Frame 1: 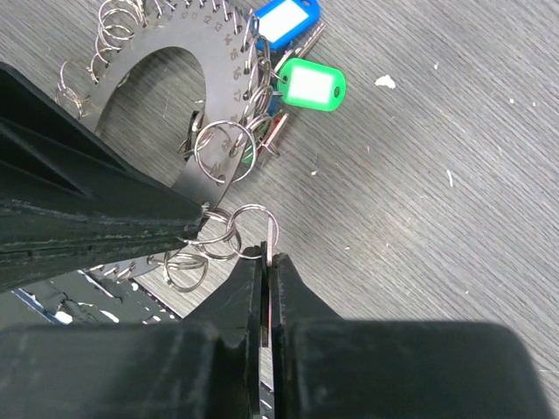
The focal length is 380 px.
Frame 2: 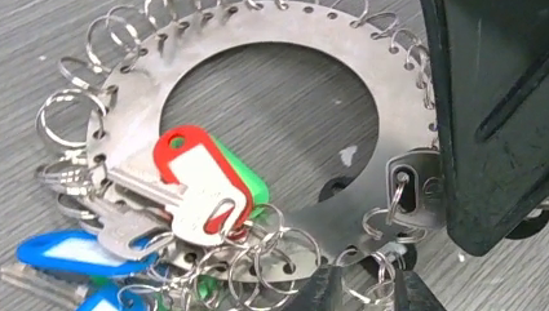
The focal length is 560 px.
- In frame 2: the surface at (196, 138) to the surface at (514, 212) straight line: 12 cm
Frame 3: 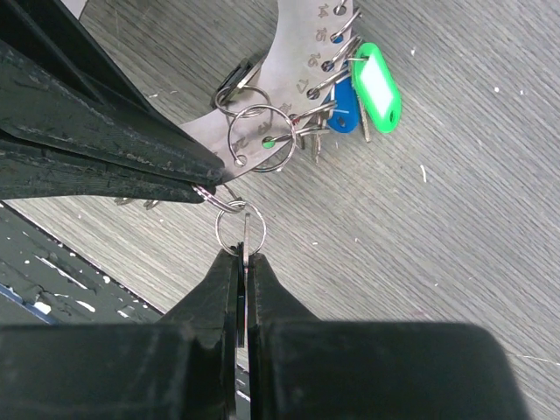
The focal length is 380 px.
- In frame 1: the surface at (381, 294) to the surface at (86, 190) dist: 18 cm
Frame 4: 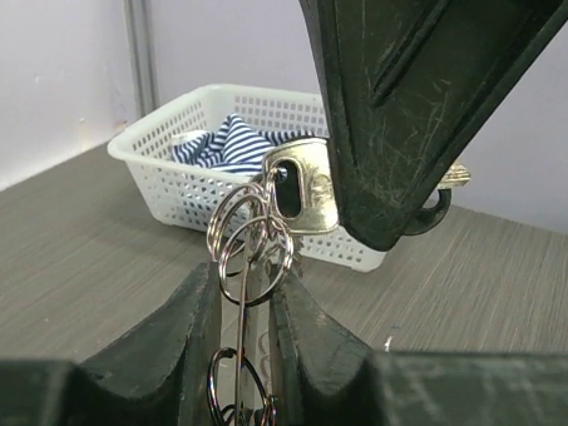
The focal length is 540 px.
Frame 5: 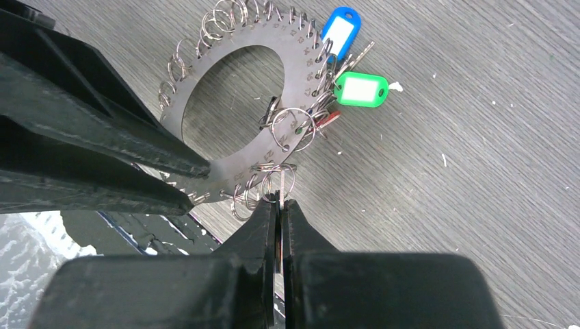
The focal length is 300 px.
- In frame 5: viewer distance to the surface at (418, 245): 23 cm
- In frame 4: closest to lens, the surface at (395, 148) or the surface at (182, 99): the surface at (395, 148)
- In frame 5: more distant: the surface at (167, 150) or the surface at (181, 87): the surface at (181, 87)
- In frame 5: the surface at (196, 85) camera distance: 23 cm
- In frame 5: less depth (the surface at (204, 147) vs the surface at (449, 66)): the surface at (449, 66)
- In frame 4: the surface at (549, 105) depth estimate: 63 cm
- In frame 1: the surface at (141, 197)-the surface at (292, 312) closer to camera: the surface at (292, 312)
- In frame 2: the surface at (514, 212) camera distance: 14 cm
